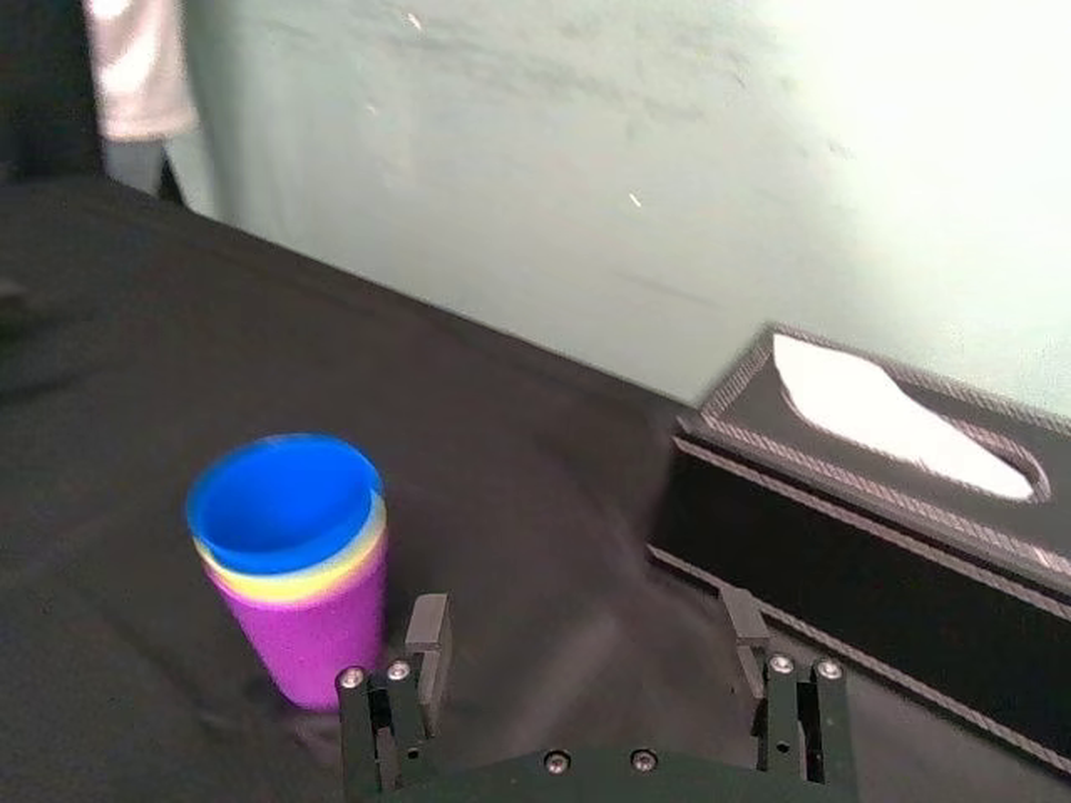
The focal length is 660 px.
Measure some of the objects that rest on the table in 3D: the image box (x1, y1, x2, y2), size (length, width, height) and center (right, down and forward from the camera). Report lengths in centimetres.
1. purple plastic cup: [186, 435, 387, 711], [6.3, 6.3, 10.4], [-9.2, 7.6, 26.7] cm

